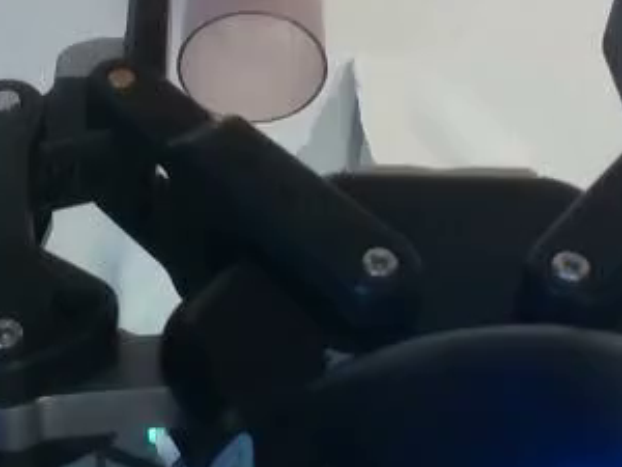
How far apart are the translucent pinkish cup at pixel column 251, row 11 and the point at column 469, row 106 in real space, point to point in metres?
0.203 m

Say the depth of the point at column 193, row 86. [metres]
0.579 m

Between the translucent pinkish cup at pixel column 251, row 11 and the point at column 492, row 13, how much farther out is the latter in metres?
0.113 m

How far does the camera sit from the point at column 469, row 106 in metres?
0.724 m

